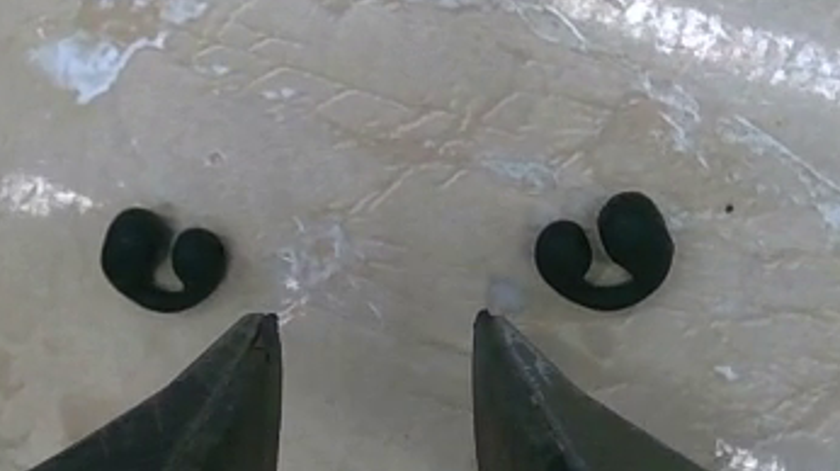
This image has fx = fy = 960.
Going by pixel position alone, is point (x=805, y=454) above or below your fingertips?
Point (x=805, y=454) appears below the fingertips in the photo.
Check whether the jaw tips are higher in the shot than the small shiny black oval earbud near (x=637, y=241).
No.
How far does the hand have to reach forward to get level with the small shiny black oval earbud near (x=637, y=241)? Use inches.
1.3 in ahead.
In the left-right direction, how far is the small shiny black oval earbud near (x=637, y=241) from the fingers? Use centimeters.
About 5.1 cm right, I think.
